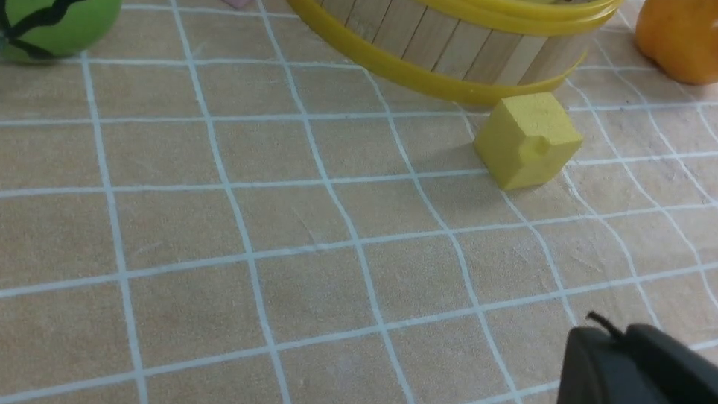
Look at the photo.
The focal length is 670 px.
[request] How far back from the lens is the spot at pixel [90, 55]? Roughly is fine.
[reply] 31 centimeters
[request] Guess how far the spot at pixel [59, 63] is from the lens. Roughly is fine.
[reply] 30 centimeters
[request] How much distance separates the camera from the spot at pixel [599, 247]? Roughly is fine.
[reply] 35 centimeters
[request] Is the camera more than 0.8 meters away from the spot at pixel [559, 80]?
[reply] No
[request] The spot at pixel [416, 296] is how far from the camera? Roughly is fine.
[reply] 29 centimeters
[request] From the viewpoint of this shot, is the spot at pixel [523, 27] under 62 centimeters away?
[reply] Yes
